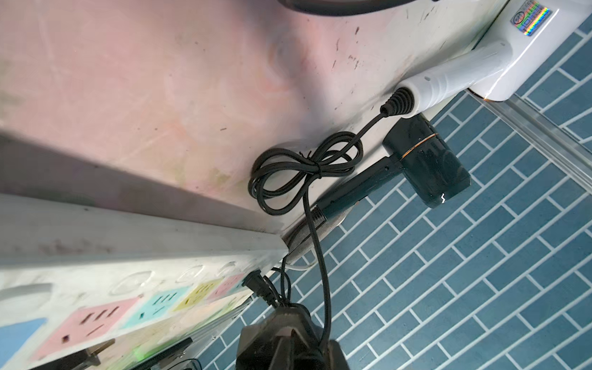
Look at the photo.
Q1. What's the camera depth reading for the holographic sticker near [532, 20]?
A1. 24.5 centimetres.

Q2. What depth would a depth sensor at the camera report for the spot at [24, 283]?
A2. I'd estimate 7.2 centimetres.

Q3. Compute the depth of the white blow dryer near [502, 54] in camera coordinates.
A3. I'd estimate 26.4 centimetres.

